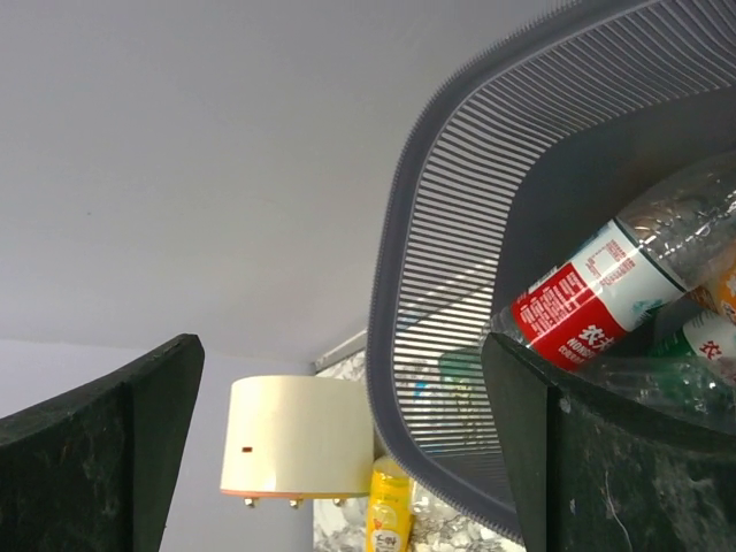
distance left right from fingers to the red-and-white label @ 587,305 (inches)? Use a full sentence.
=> The lateral shift required before the jaws line up with the red-and-white label @ 587,305 is 6 in to the right.
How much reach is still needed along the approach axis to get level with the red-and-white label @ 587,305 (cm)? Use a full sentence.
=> The red-and-white label @ 587,305 lies ahead of the gripper tips, along the gripper axis, by 10 cm.
